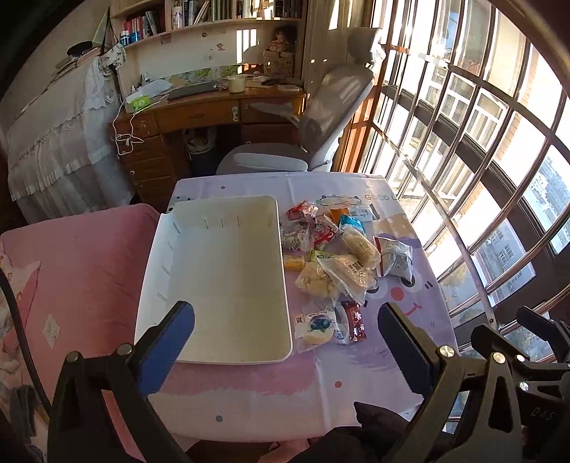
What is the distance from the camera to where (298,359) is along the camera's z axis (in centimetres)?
35.7

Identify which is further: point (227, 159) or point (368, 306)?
point (227, 159)

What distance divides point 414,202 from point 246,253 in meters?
0.602

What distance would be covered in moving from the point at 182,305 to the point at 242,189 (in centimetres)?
54.3

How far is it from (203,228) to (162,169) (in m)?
1.056

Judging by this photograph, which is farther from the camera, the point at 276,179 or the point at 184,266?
the point at 276,179

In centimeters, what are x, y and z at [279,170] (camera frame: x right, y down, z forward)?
(-1.4, -22.0, 66.1)

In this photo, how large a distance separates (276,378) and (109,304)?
0.550 m

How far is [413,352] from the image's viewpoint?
6.9 centimetres

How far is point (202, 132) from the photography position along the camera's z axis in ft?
4.698

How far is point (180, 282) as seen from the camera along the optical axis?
42.9cm

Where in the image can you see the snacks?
[335, 257]

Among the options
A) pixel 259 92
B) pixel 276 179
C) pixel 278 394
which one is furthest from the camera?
pixel 259 92

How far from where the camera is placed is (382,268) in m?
0.452

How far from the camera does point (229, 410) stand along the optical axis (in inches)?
11.52

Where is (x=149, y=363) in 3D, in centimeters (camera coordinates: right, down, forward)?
(-5.0, 4.5, 6.1)

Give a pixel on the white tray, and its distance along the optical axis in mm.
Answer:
[213, 270], 451 mm

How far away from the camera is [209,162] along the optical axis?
5.118 ft

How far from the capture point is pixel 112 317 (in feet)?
1.574
